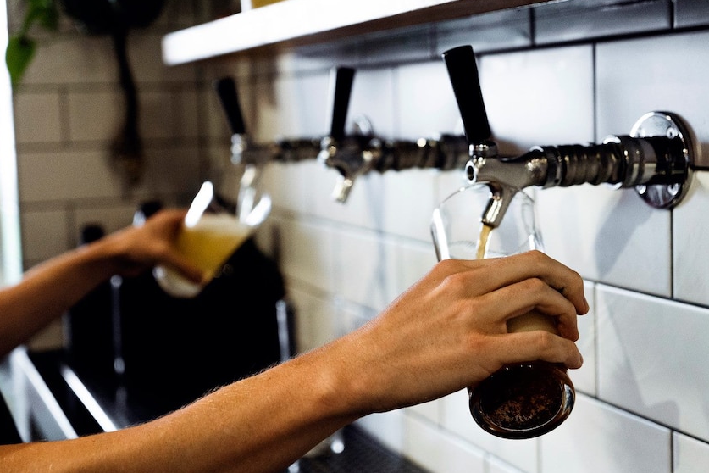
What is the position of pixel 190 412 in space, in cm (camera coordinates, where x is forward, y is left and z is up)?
(59, 11, -12)

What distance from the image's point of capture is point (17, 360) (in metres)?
1.61

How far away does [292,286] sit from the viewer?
1444 mm

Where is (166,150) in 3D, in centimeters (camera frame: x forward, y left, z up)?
(173, 38, 17)

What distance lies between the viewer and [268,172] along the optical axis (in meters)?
1.50

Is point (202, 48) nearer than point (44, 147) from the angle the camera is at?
Yes

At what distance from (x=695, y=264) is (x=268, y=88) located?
95 cm

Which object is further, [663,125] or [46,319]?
[46,319]

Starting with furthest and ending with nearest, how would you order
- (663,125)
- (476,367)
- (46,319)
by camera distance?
(46,319)
(663,125)
(476,367)

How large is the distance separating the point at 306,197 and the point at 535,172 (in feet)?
2.56

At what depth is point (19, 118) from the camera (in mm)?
1631

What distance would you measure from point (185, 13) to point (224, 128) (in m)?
0.24

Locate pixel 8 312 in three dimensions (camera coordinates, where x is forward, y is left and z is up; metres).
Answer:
(1.17, 0.48, -0.10)

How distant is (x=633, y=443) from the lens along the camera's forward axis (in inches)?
29.2

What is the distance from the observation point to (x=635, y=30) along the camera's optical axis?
0.68m

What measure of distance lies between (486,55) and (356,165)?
0.18 meters

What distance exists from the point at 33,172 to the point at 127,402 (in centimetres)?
62

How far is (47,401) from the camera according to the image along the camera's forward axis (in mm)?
1303

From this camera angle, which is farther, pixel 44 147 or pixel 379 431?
pixel 44 147

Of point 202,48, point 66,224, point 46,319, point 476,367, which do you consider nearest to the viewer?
point 476,367

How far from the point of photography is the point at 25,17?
159 cm

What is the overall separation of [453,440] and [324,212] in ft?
1.45

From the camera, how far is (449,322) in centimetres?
53
